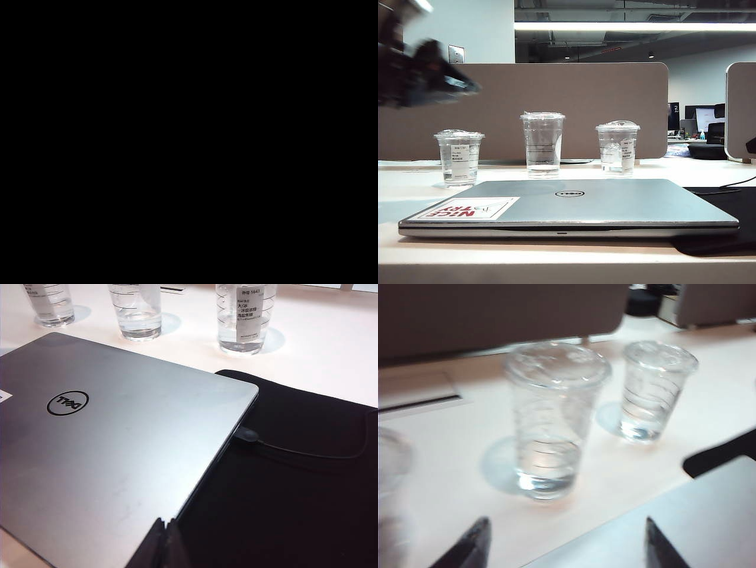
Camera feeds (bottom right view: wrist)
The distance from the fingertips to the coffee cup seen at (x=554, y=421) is 0.169 meters.
